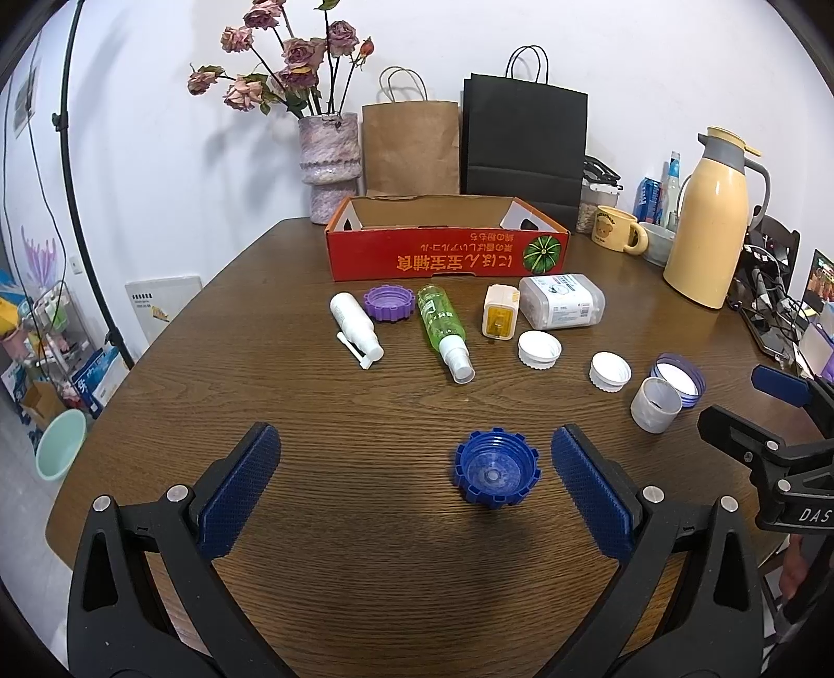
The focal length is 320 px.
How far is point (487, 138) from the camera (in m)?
0.53
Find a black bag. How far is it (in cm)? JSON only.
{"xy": [524, 143], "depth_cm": 53.1}
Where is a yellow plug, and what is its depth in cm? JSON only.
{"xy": [500, 312], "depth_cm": 29.3}
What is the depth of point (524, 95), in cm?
47.5
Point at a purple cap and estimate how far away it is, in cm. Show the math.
Pixel: (388, 302)
Edge pixels: (362, 303), (414, 303)
Size in the image = 414 − 362 = 52 px
Physical size ≈ 5.4 cm
Distance = focal length × physical size ÷ size in the image = 320 × 5.4 ÷ 52 = 33.2 cm
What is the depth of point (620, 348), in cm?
29.7
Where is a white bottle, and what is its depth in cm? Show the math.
Pixel: (357, 325)
Edge pixels: (344, 337), (369, 318)
Size in the image = √((369 − 344)² + (337 − 318)²) = 31 px
Physical size ≈ 2.9 cm
Distance = focal length × physical size ÷ size in the image = 320 × 2.9 ÷ 31 = 29.9 cm
